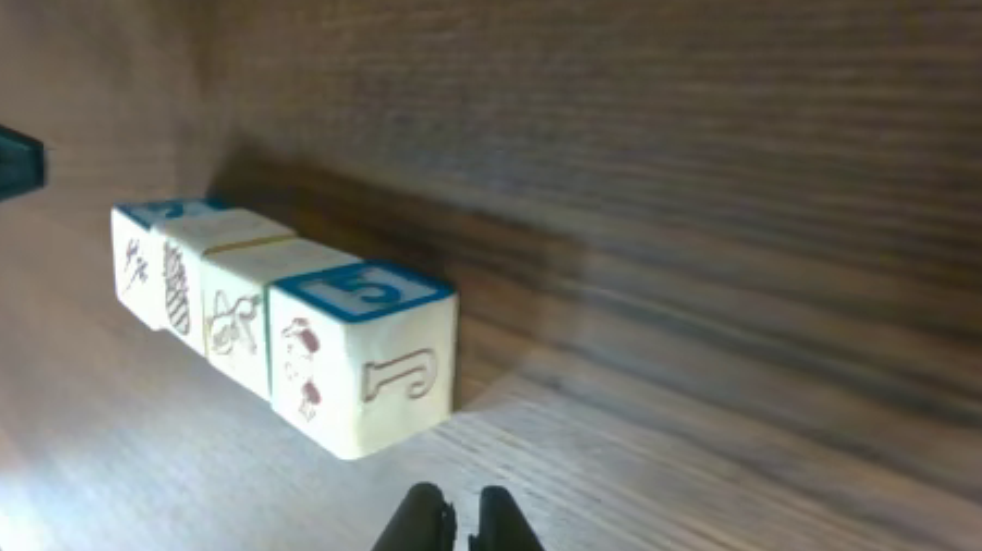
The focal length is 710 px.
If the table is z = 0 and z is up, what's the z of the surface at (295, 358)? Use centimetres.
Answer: 3.0 centimetres
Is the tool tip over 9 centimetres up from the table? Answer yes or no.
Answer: No
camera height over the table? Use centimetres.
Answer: 10.4 centimetres
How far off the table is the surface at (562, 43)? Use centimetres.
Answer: 0.0 centimetres
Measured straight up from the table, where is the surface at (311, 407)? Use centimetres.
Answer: 3.0 centimetres
